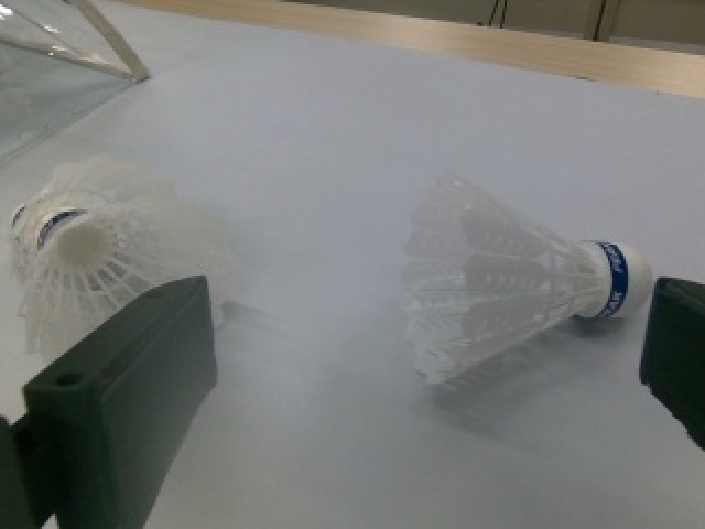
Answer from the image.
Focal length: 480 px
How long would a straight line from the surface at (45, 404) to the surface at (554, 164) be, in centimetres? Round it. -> It comes to 22 cm.
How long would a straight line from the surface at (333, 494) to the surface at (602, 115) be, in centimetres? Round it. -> It comes to 23 cm.
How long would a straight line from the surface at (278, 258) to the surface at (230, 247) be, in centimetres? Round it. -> It comes to 2 cm.
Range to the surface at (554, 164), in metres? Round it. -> Roughly 0.22 m.
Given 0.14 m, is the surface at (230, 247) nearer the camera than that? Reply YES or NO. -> NO
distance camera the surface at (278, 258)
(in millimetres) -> It's about 201 mm away.
